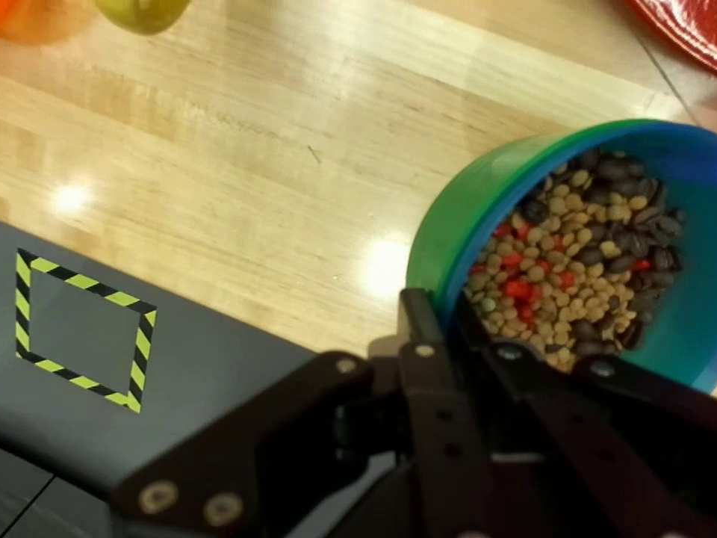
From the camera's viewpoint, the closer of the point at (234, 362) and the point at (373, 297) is the point at (373, 297).
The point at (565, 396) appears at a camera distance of 10.4 cm.
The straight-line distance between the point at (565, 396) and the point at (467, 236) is 5.6 cm.
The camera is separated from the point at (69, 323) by 172.3 cm.
